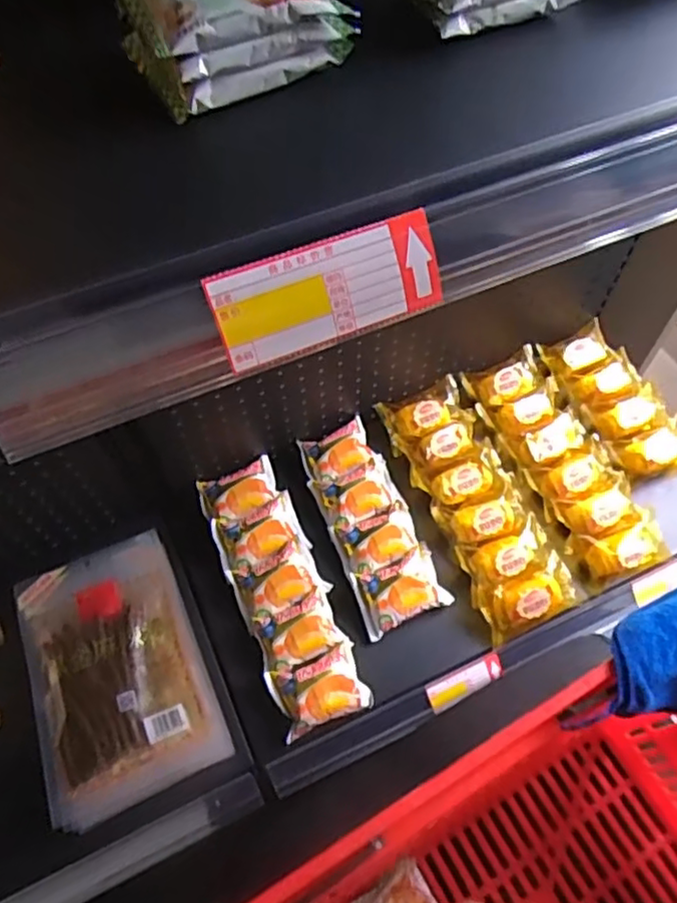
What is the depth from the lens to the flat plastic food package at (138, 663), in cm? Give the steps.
Edges: (64, 565), (147, 800)
Real size parallel to the image plane ≈ 26.4 cm
Apparent size = √((147 − 64)² + (800 − 565)²) = 249 px
Focal length ≈ 640 px
Depth = focal length × real size / apparent size = 640 × 26.4 / 249 = 67.9 cm
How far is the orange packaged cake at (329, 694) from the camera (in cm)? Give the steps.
Edges: (286, 740), (373, 699)
Real size parallel to the image plane ≈ 10.6 cm
Apparent size = √((373 − 286)² + (740 − 699)²) = 96 px
Depth = focal length × real size / apparent size = 640 × 10.6 / 96 = 70.7 cm
